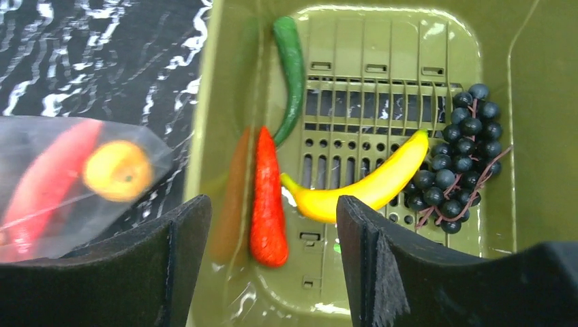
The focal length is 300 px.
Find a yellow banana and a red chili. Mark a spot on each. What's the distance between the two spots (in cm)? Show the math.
Yellow banana: pixel (382, 184), depth ≈ 28.5 cm
Red chili: pixel (268, 242), depth ≈ 27.9 cm
Gap across the image ≈ 12.2 cm
Depth gap = 28.5 − 27.9 = 0.6 cm
Distance = √(gap across the image² + depth gap²) = √(12.2² + 0.6²) = 12.2 cm
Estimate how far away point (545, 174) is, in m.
0.242
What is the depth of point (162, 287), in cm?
9.0
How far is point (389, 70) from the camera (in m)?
0.340
